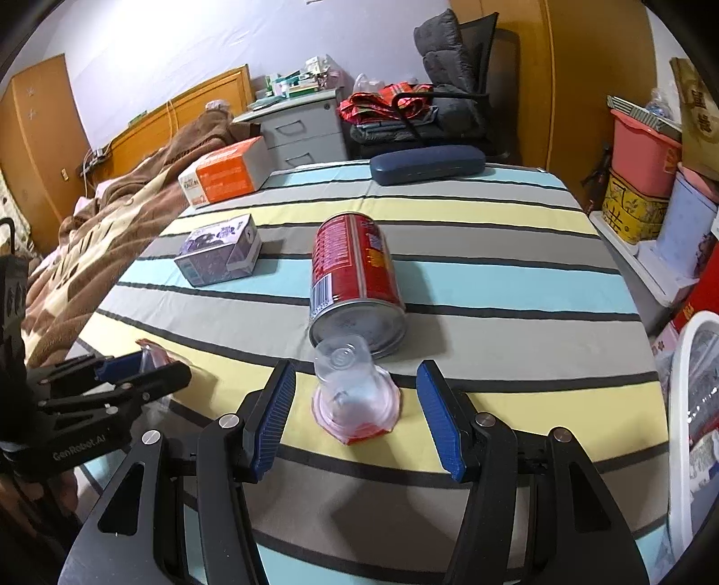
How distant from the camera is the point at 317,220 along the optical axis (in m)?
0.271

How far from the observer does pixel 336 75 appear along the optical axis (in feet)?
2.979

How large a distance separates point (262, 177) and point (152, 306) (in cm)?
25.0

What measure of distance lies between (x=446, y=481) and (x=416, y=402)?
1.76 inches

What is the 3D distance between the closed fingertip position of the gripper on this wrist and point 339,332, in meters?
0.022

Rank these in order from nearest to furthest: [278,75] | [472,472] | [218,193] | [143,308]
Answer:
[472,472] → [143,308] → [218,193] → [278,75]

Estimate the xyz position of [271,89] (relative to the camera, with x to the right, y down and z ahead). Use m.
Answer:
(-0.390, -1.013, 1.022)

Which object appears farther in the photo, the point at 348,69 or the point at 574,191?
the point at 348,69

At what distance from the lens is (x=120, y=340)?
0.203 metres

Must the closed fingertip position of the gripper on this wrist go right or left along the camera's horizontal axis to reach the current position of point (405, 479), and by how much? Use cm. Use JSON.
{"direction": "right", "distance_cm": 2.3}

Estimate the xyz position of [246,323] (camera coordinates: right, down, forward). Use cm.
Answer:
(-7.6, 1.8, 19.1)

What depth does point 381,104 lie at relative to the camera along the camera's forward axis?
0.631 meters

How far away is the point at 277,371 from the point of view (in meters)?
0.103

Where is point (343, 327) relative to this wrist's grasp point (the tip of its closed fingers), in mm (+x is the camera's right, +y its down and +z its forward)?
(-5, -23, 1)

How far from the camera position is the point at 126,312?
0.233 meters

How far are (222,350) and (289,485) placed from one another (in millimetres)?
105

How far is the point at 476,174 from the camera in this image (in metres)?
0.293

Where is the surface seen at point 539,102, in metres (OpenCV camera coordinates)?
(0.522, -0.543, 0.486)

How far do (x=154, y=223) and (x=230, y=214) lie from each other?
385 millimetres

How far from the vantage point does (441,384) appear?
3.71 inches

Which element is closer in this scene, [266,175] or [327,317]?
[327,317]

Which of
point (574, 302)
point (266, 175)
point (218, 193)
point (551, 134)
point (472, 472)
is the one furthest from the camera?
point (551, 134)

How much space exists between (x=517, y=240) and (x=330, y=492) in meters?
0.226

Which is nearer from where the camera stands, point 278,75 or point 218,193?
point 218,193

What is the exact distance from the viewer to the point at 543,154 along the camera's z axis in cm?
57.6

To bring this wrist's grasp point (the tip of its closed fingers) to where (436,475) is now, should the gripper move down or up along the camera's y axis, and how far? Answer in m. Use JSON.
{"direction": "down", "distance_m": 0.044}

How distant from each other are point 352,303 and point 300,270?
4.36 inches
